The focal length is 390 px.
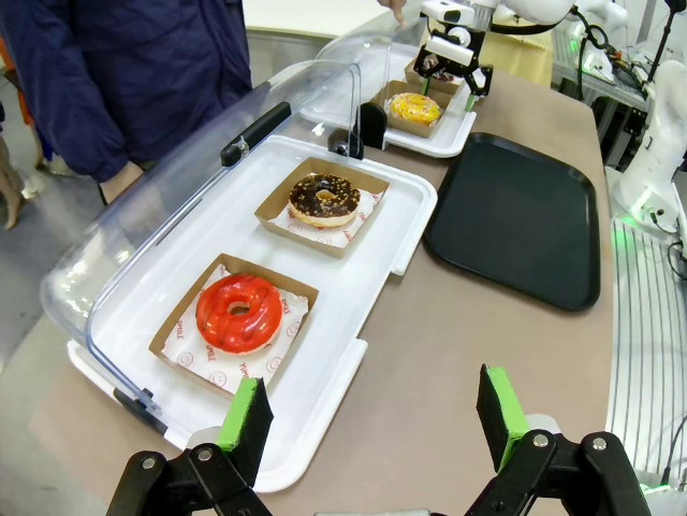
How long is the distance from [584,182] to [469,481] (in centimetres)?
56.4

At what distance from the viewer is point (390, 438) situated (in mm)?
351

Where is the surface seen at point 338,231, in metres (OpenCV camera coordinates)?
(-0.006, -0.042, 0.505)

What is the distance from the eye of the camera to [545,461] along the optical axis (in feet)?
0.272

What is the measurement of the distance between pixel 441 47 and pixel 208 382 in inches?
22.83

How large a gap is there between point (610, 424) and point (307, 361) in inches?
18.82

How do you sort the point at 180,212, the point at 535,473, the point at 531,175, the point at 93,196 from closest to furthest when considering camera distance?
the point at 535,473, the point at 180,212, the point at 531,175, the point at 93,196

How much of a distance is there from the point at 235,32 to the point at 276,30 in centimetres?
55.7

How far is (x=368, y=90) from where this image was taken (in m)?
0.756

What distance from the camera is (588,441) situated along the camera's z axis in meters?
0.088

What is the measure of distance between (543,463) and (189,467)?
97 mm

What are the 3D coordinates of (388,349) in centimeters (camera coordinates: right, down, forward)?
(4.8, 9.3, 41.3)

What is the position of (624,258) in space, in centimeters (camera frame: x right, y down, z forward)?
(60.0, -1.1, 68.1)

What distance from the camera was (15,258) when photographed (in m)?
1.519

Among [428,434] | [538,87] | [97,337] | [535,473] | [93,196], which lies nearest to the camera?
[535,473]

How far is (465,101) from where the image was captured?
764 mm

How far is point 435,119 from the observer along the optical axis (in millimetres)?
670

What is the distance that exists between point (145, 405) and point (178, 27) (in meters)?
0.558

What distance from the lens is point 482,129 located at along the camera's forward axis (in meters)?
0.705

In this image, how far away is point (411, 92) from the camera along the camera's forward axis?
0.741 metres

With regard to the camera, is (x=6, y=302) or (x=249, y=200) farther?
(x=6, y=302)

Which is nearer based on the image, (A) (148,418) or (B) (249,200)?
(A) (148,418)

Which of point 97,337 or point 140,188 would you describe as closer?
point 140,188
